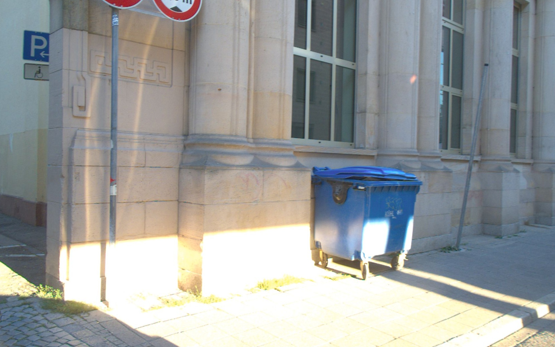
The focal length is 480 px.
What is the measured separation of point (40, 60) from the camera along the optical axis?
274 inches

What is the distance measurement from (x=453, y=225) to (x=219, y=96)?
5989mm

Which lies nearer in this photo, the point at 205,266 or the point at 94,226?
the point at 94,226

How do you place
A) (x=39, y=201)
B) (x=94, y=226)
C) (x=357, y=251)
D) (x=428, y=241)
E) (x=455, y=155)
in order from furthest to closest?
(x=455, y=155), (x=39, y=201), (x=428, y=241), (x=357, y=251), (x=94, y=226)

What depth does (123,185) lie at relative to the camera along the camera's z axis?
4.79 metres

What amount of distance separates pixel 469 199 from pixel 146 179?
18.8ft

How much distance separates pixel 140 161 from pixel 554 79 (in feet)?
45.7

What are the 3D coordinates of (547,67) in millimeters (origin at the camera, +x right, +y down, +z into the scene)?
(6874, -2583, 12180)

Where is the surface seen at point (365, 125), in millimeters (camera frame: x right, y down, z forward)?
(1429, -750, 7794)

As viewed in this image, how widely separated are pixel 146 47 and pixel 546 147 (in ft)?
35.9

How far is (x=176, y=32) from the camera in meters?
5.31

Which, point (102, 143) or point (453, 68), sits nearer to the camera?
point (102, 143)

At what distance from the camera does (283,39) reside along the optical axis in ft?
18.7

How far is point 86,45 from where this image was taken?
4.65 meters

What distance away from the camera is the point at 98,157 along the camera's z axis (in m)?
4.66

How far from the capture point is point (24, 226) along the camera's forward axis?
9.24 m

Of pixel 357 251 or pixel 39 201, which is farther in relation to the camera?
pixel 39 201

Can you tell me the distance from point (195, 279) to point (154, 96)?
193cm

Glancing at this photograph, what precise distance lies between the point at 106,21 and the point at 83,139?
46.0 inches

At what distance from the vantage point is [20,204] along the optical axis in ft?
32.8

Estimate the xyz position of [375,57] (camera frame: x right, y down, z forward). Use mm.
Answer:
(1610, -1809, 7864)

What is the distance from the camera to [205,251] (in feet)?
16.3

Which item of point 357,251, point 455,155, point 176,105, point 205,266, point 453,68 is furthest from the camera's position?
point 453,68
